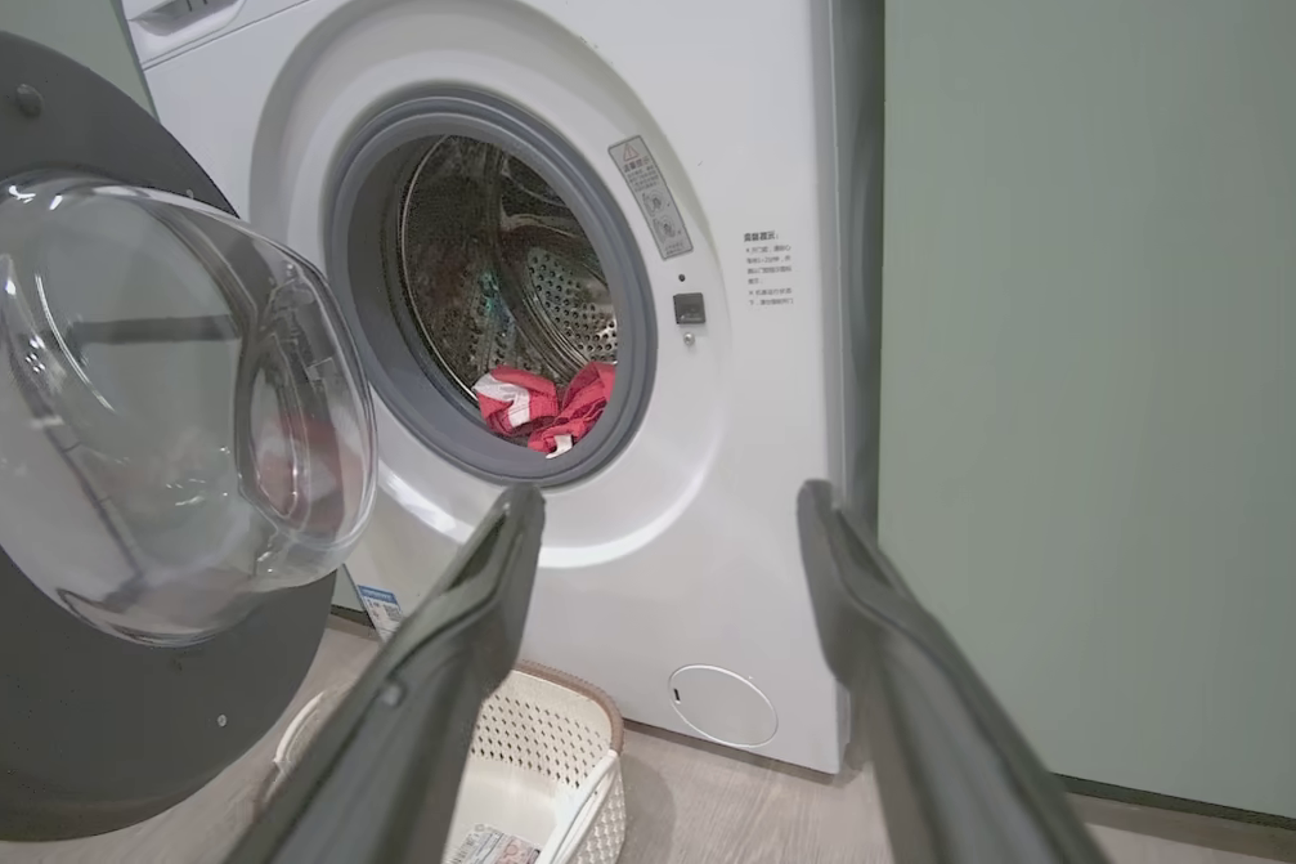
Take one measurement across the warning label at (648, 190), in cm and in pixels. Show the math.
Real size ≈ 8.6 cm
Opposite edges: (624, 141), (681, 254)
Size in pixels = √((681 − 624)² + (254 − 141)²) = 127 px
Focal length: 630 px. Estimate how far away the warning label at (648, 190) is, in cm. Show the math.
Depth = focal length × real size / size in pixels = 630 × 8.6 / 127 = 42.7 cm
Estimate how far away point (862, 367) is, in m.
0.45
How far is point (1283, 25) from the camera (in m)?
0.28
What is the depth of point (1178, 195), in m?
0.33
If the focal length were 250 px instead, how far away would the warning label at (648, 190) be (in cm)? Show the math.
Depth = focal length × real size / size in pixels = 250 × 8.6 / 127 = 16.9 cm
